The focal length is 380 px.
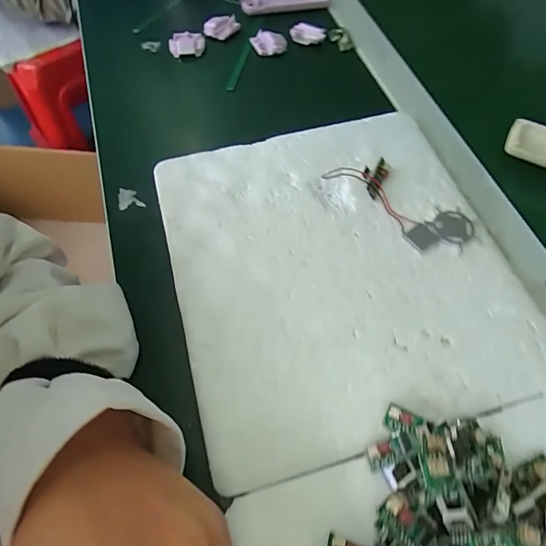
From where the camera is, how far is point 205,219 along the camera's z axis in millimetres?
315

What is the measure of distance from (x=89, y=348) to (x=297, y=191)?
0.656 feet

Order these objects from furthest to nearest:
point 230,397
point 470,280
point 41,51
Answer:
1. point 41,51
2. point 470,280
3. point 230,397

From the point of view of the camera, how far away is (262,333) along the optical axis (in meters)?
0.27

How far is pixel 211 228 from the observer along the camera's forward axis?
0.31m

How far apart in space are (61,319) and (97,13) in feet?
1.36

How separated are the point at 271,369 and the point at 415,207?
0.580 feet

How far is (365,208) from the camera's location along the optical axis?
0.32 m

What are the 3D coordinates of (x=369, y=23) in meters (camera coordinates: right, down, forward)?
(0.113, -0.292, 0.449)

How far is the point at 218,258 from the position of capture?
0.976 feet

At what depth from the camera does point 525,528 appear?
0.19 meters

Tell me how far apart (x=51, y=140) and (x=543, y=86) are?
128.8 cm

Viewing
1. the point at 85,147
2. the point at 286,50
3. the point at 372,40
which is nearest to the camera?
the point at 286,50

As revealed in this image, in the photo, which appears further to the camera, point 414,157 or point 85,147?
point 85,147

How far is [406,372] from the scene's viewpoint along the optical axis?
9.94 inches

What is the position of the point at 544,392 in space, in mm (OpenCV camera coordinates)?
(179, 78, 252)

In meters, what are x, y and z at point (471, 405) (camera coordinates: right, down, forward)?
(0.128, 0.086, 0.247)

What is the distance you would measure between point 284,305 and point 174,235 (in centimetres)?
11.0

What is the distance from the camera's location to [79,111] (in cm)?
87.2

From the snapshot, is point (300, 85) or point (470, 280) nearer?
point (470, 280)

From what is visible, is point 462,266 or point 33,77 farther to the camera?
point 33,77

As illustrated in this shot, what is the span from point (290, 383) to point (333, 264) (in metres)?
0.10

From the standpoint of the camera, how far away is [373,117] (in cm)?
36.4
